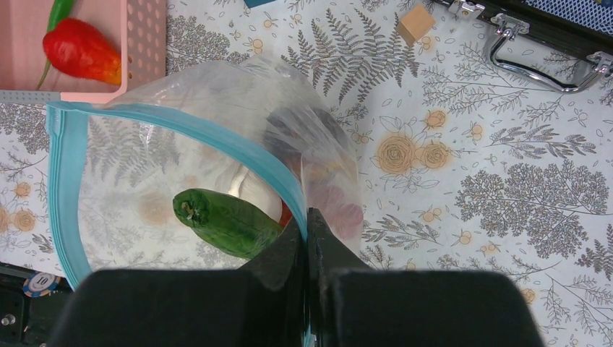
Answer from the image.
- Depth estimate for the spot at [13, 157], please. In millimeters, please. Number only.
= 385
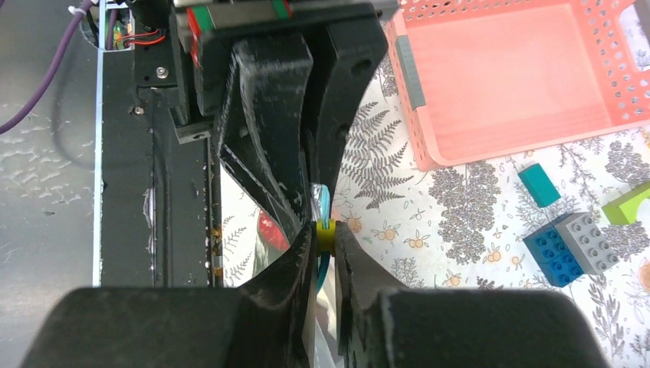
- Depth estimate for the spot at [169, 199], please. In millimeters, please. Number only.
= 389
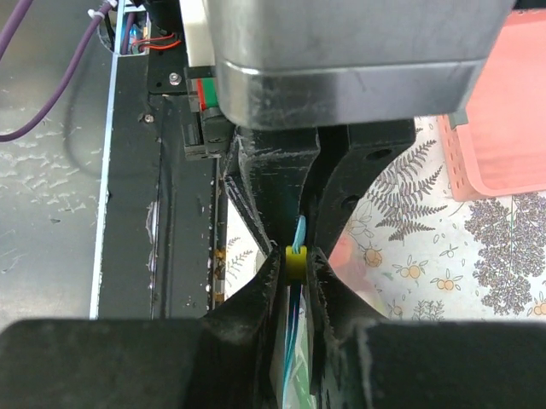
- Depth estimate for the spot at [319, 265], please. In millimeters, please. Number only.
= 117
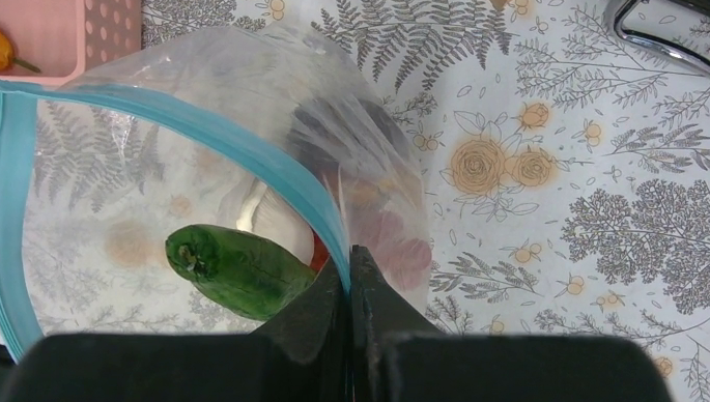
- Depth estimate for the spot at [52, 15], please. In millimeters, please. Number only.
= 352
